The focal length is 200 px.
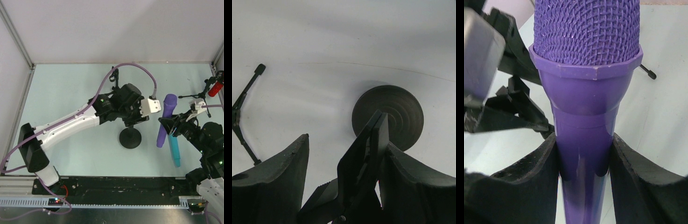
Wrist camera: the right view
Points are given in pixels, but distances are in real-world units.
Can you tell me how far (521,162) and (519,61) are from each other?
13.0 cm

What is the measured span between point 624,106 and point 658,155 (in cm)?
13.2

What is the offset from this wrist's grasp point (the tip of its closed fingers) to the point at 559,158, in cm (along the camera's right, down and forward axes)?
(-1.7, 0.9, -3.2)

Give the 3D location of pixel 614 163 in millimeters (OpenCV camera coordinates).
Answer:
(21, 28, 109)

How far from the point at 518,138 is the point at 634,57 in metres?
0.48

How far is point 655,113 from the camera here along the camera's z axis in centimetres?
41.1

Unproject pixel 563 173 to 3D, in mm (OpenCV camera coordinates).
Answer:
(-8, 38, 123)

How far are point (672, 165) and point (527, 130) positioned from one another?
13.80 inches

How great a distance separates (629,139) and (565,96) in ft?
1.14

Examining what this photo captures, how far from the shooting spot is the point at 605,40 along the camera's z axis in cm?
7.0

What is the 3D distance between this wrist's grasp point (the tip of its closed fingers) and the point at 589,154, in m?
0.04

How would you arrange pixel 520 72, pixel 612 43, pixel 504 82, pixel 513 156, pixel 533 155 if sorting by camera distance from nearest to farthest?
pixel 612 43 → pixel 533 155 → pixel 520 72 → pixel 513 156 → pixel 504 82

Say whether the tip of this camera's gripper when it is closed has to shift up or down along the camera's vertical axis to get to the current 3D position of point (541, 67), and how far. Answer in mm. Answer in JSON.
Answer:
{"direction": "up", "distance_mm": 35}

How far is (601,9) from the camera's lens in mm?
67

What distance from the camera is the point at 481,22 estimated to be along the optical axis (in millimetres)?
96

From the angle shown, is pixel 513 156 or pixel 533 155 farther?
pixel 513 156

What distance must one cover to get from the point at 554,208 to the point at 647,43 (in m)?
0.52

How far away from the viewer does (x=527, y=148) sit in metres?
0.49

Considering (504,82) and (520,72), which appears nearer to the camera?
(520,72)

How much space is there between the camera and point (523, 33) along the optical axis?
0.82 m

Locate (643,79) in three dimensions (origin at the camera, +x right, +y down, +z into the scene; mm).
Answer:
(161, -78, 470)

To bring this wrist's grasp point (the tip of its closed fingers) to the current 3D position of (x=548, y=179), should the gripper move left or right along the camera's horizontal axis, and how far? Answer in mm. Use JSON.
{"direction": "left", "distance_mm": 19}

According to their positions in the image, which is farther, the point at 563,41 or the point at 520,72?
the point at 520,72

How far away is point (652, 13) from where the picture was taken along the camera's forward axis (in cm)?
58.3

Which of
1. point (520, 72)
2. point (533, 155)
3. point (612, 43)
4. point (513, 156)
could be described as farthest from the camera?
point (513, 156)

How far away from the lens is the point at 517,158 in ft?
1.61

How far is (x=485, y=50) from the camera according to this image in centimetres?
10.2
